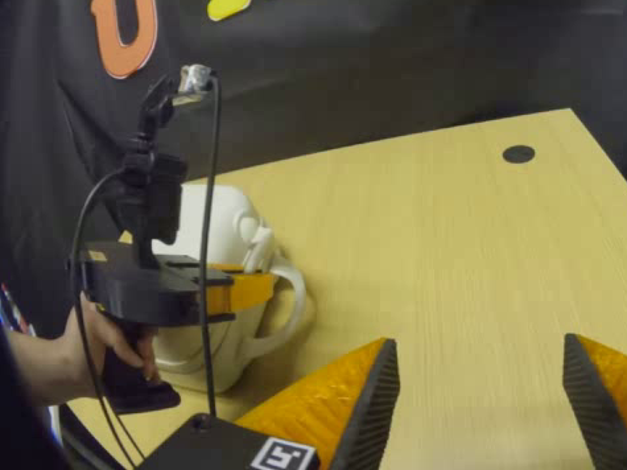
> The spot at pixel (549, 254) or the spot at pixel (256, 152): which one is nearer the camera?
spot at pixel (549, 254)
> What is the distance between the camera and the spot at pixel (535, 376), in centimeters?
36.1
> Would you say the spot at pixel (326, 409) or the spot at pixel (401, 466) is farther from the camera?
spot at pixel (401, 466)
> Does the spot at pixel (296, 54) or the spot at pixel (561, 309) sit farther from the camera?
spot at pixel (296, 54)
> Find the real distance, not the image one, between the spot at pixel (326, 409) and the spot at pixel (296, 54). (in centimeters)
77.3
> If you stretched a string from the spot at pixel (256, 152) straight to the spot at pixel (401, 466), how long would it be, in centimeters?
76.3
